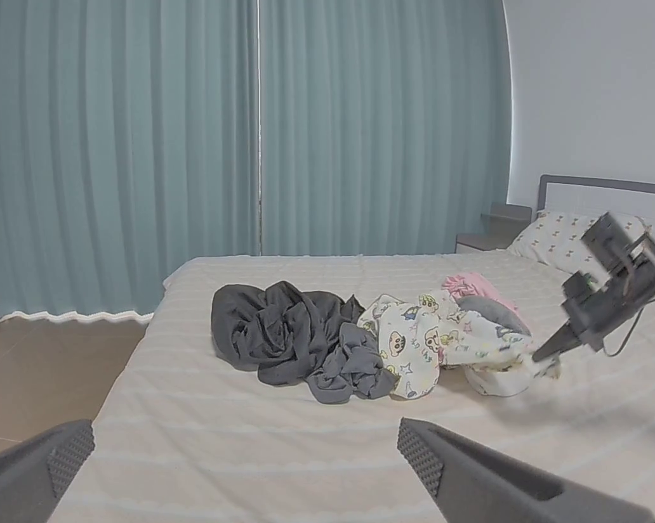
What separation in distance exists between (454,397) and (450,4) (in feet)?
7.480

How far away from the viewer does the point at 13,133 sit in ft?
3.895

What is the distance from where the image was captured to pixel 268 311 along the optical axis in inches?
26.08

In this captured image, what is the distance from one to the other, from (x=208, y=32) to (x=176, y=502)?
1.892 m

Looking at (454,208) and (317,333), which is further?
(454,208)

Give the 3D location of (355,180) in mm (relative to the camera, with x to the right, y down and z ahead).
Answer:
(165, -447, 1843)

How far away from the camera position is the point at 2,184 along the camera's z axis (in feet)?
4.041

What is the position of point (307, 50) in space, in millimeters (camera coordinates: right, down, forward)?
(-59, -1126, 1588)

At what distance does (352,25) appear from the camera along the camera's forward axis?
1626 millimetres

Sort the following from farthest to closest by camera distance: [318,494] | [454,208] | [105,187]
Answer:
[454,208] > [105,187] > [318,494]

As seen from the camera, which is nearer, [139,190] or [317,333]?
[317,333]

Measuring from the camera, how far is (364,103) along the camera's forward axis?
5.757 ft

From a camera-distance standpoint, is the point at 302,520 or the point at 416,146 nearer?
the point at 302,520

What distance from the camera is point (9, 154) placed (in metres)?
1.210

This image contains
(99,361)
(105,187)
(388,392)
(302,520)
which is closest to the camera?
(302,520)

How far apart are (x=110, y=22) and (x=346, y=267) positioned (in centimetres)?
174.0

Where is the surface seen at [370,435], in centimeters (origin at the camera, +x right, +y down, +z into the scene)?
(7.1, 24.9, 45.0)

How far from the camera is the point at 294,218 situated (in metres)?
1.785

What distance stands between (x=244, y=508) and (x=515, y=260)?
5.478ft

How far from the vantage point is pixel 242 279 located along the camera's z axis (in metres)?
1.138

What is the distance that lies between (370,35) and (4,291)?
104.55 inches

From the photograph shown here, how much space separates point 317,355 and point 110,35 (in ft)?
6.094

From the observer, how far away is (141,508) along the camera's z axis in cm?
27.0
